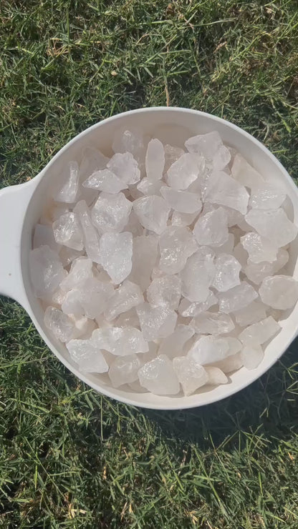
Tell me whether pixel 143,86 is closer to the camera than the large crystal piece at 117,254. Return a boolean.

false

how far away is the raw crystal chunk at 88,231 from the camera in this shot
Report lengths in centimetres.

44.6 centimetres

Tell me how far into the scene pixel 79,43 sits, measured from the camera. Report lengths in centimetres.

50.2 centimetres

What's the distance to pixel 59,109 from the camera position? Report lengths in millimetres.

506 millimetres

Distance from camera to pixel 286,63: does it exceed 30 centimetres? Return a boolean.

true

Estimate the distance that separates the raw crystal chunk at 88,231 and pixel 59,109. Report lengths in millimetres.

113 millimetres

